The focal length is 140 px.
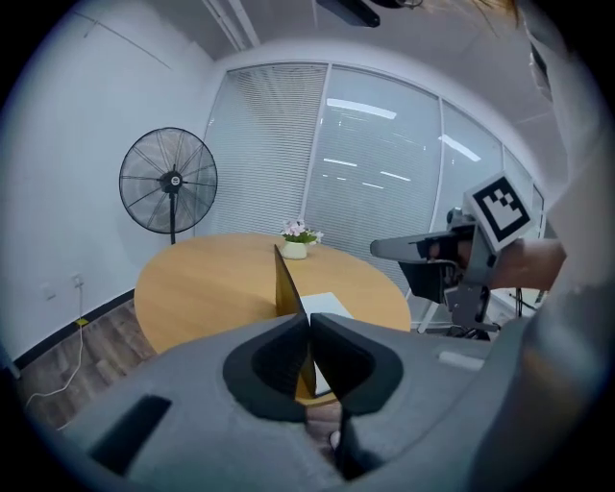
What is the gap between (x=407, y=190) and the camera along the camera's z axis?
1015 mm

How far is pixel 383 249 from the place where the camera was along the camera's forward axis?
0.567 ft

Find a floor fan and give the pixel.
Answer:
(169, 182)

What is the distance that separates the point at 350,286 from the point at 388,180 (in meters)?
0.972

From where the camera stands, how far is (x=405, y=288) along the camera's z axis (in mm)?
1185

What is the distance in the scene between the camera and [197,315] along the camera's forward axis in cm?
23.0

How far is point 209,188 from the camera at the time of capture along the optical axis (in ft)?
3.313

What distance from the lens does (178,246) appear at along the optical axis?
1.661ft

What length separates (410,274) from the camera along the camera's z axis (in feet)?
0.572

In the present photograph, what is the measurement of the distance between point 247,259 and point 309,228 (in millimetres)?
692

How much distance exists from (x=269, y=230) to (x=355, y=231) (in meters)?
0.703

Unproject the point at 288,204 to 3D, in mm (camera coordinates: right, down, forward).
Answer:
(-153, -306, 1133)

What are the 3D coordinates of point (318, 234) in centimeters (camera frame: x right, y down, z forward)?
(5.3, -3.6, 70.9)

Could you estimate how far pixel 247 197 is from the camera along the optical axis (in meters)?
1.152

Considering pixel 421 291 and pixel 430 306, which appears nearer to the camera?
pixel 421 291

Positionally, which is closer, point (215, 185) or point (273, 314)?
point (273, 314)

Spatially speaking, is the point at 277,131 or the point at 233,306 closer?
the point at 233,306

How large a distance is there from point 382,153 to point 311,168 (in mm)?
589
